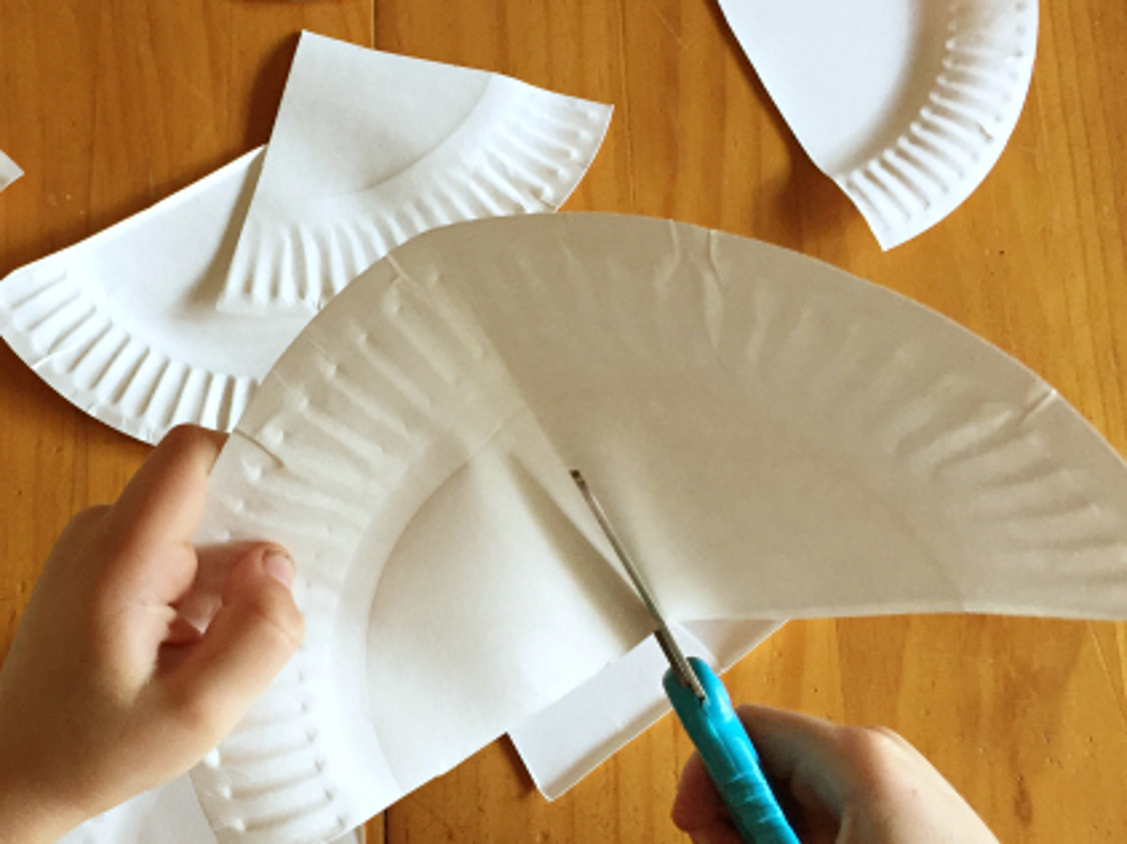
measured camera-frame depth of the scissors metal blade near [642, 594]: 422mm
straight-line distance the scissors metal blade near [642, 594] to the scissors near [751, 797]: 51mm
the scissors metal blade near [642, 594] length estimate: 60mm
